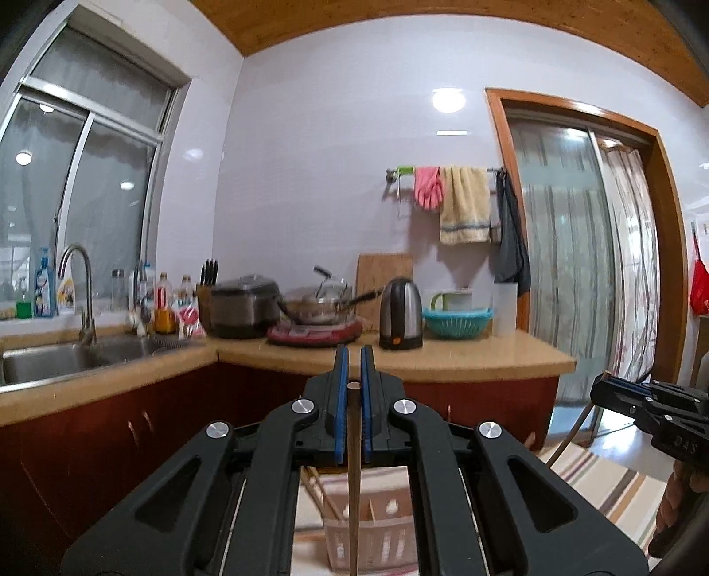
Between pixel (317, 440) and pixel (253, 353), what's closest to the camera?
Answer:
pixel (317, 440)
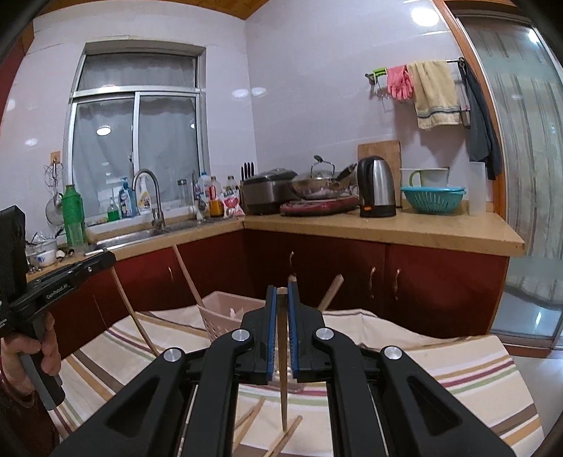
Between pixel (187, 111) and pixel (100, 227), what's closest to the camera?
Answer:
pixel (100, 227)
